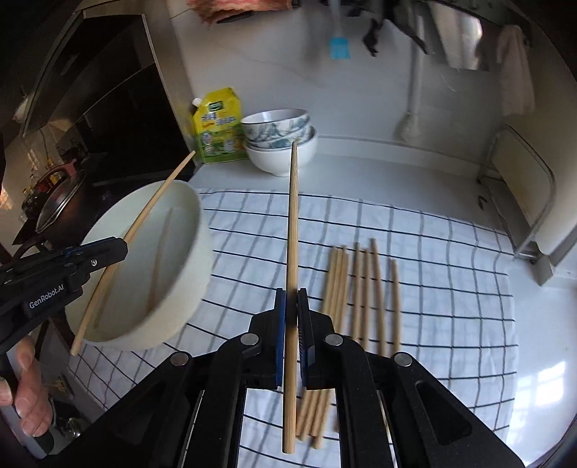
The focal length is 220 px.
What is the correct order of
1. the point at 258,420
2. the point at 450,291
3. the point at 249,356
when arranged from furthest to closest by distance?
the point at 450,291
the point at 258,420
the point at 249,356

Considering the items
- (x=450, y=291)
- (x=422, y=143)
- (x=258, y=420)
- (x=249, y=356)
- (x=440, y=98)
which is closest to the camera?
(x=249, y=356)

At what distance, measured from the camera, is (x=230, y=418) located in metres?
0.04

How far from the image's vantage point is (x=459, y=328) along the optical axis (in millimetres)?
198

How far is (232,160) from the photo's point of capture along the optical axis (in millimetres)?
484

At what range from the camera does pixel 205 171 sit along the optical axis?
48.0cm

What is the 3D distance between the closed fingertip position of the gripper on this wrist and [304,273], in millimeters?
151

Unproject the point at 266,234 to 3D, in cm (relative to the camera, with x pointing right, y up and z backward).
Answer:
(-3.5, 1.6, -32.5)

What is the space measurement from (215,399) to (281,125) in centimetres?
34.1

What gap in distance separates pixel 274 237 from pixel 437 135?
0.38m

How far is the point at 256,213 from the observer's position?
350 mm

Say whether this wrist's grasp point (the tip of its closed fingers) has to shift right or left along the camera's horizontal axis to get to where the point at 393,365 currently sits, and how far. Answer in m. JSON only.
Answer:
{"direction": "right", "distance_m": 0.034}

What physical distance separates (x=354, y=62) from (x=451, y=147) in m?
0.26

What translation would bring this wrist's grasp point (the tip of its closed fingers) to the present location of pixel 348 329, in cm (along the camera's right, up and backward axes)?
(6.4, -5.7, -9.8)

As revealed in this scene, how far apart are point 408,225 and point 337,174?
7.11 inches

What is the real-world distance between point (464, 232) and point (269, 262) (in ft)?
0.94

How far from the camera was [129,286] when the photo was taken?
0.27 m

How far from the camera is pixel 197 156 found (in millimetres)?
475

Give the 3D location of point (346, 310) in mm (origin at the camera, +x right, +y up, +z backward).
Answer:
(65, -75, -241)

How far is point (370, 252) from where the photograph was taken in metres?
0.28

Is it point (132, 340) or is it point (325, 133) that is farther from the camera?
point (325, 133)

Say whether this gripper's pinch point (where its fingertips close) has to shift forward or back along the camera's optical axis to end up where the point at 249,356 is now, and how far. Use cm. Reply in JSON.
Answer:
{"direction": "back", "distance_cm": 5.7}

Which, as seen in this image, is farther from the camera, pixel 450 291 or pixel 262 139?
pixel 262 139

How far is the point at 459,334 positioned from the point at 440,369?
0.170ft

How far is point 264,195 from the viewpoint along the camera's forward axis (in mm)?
358

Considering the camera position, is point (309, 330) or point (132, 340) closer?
point (309, 330)

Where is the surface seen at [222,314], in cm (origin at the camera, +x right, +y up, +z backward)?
(-8.4, -8.5, -25.8)
